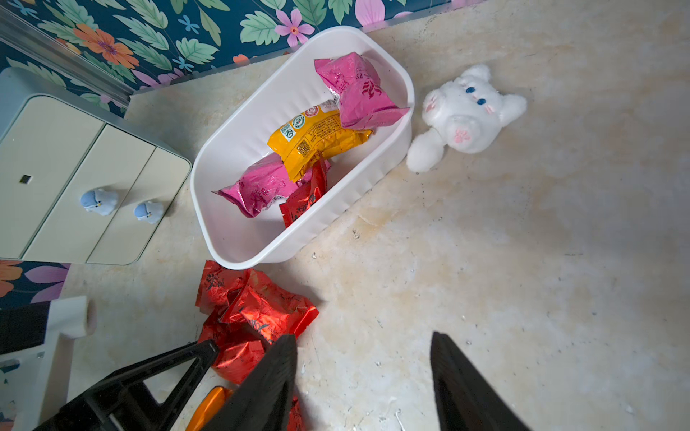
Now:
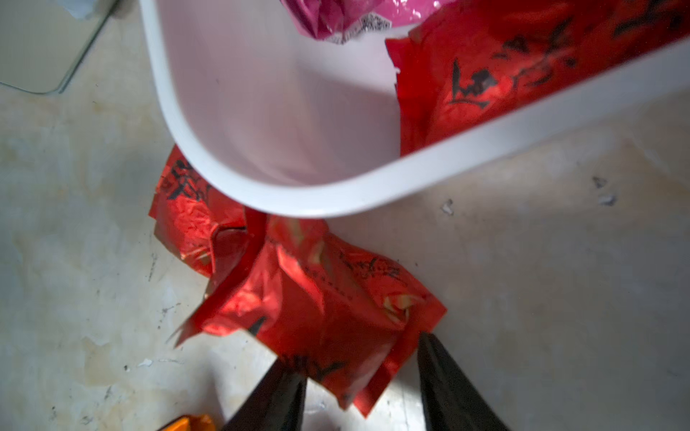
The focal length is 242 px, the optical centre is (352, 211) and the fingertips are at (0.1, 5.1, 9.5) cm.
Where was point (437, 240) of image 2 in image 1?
[312, 269]
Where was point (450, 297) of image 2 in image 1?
[320, 288]
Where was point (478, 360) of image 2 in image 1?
[333, 309]
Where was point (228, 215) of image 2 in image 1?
[231, 285]
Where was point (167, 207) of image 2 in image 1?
[206, 293]
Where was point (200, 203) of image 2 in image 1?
[219, 287]
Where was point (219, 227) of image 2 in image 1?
[228, 291]
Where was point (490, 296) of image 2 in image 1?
[332, 283]
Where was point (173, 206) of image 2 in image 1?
[209, 292]
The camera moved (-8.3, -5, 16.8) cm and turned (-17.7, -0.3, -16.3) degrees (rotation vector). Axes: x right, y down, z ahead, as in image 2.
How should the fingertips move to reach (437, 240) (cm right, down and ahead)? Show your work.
In image 1: (312, 269)
Lens distortion: small
Corrected for the turn = (312, 269) rotated by (17.7, 0.3, 16.3) degrees = (310, 181)
Disparity in x = 310 − 437 = -127 px
Pixels from centre = 310 − 352 = -42 px
Depth = (focal length × move right − pixels from centre × move ahead) ÷ disparity = (242 × (-8.3) − (-42) × 16.8) ÷ (-127) = (-2008.6 − (-705.6)) ÷ (-127) = -1303 ÷ (-127) = 10.3 cm
Right of the camera = (x − centre x) × depth ÷ focal length = (437 − 352) × 10.3 ÷ 242 = 3.6 cm
Down from the camera = (y − centre y) × depth ÷ focal length = (240 − 211) × 10.3 ÷ 242 = 1.2 cm
Offset = (right, down, depth) − fingertips = (3.6, 1.2, 10.3) − (0.1, 5.1, 9.5) = (3.5, -3.9, 0.8) cm
If I closed now, would that point be between the fingertips? no
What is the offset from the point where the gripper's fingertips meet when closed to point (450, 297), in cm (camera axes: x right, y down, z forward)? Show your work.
In image 1: (320, 288)
Lens distortion: small
Corrected for the turn = (320, 288) rotated by (17.7, 0.3, 16.3) degrees = (313, 200)
Disparity in x = 313 − 450 = -137 px
Pixels from centre = 313 − 352 = -39 px
Depth = (focal length × move right − pixels from centre × move ahead) ÷ disparity = (242 × (-8.3) − (-39) × 16.8) ÷ (-137) = (-2008.6 − (-655.2)) ÷ (-137) = -1353.4 ÷ (-137) = 9.9 cm
Right of the camera ≈ 4.0 cm
Down from the camera ≈ 3.3 cm
Offset = (right, down, depth) − fingertips = (4.0, 3.3, 9.9) − (0.1, 5.1, 9.5) = (3.9, -1.8, 0.4) cm
If I closed now, would that point be between the fingertips? maybe
